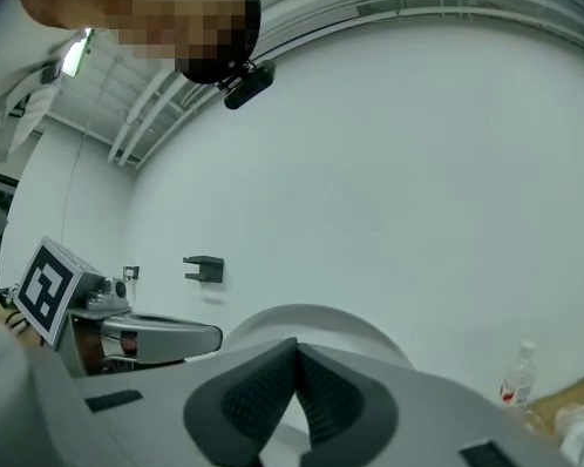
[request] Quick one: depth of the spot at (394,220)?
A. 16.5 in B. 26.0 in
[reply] A
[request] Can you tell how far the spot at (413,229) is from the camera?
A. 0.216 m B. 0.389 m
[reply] B
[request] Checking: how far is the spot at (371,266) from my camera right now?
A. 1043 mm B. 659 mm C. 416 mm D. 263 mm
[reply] C
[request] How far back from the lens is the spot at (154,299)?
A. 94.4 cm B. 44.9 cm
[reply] A
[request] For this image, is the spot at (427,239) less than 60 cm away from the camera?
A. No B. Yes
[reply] B
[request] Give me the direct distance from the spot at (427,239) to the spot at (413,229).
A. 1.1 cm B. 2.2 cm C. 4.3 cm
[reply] C
